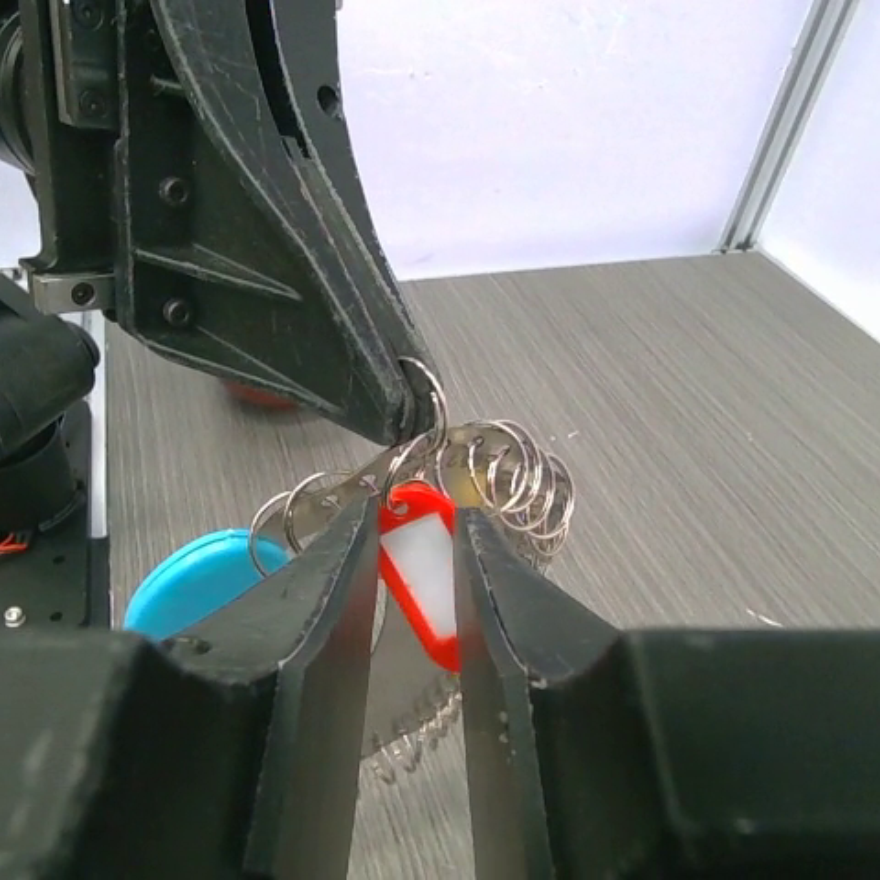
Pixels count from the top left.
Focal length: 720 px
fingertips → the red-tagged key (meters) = 0.007
